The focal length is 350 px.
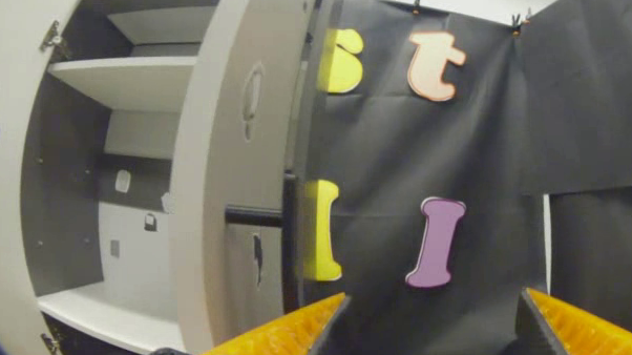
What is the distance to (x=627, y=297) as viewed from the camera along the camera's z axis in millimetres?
482

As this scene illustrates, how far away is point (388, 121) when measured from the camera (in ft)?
3.224

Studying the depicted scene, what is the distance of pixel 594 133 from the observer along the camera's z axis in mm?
614

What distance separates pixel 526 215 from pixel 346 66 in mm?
806

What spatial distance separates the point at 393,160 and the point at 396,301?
0.491 meters

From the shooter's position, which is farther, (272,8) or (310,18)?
(310,18)

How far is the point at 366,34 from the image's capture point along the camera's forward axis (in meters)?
1.045

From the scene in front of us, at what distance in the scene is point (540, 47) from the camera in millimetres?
858

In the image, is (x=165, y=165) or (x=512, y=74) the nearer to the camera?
(x=165, y=165)

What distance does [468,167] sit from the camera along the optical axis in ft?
3.141

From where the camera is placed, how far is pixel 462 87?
999mm

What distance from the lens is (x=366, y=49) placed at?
1.032 m

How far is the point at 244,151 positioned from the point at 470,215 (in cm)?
91.2

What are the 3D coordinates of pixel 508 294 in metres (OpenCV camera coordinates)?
(0.589, 0.449, 0.890)

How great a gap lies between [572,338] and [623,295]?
0.785m

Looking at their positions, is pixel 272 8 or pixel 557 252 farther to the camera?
pixel 557 252

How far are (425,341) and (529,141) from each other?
2.684 ft

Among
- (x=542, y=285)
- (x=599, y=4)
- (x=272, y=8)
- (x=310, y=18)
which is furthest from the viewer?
(x=542, y=285)

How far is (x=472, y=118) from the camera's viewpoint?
0.970 m

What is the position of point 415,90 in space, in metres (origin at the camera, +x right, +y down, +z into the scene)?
(0.305, -0.314, 0.996)

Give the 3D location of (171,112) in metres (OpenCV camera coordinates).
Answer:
(-0.321, -0.145, 0.663)

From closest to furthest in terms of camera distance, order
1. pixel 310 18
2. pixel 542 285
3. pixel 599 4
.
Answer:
pixel 310 18, pixel 599 4, pixel 542 285

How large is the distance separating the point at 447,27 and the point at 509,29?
10.56 inches
